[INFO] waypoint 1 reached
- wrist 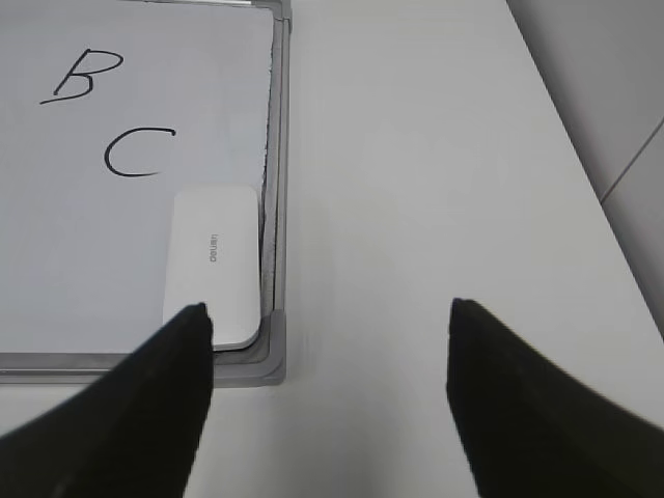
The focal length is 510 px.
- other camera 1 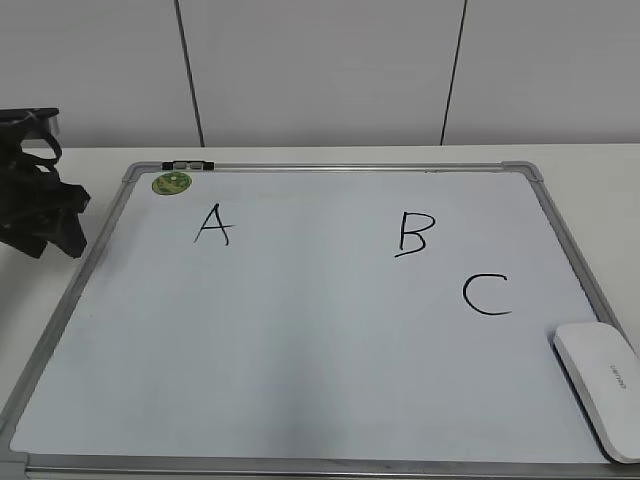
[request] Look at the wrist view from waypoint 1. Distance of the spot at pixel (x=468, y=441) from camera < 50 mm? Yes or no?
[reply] No
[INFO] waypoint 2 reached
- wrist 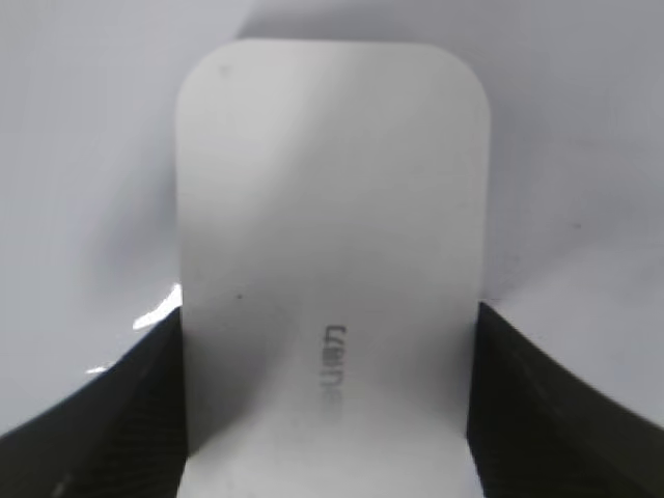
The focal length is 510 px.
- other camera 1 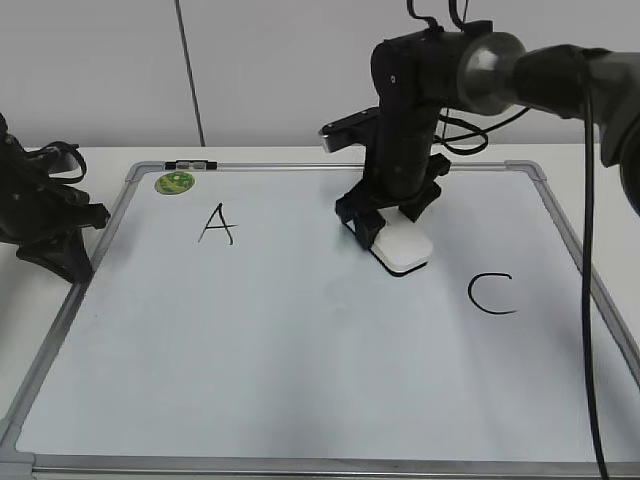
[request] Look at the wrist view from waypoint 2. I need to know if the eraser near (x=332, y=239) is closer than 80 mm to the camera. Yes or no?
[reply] No
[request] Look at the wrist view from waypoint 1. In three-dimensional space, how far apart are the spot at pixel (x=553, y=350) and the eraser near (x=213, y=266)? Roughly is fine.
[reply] Around 232 mm.
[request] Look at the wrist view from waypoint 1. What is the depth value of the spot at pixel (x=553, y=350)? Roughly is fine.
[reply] The depth is 342 mm.
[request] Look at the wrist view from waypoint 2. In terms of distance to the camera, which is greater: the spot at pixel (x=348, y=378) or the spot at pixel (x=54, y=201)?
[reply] The more distant is the spot at pixel (x=54, y=201).
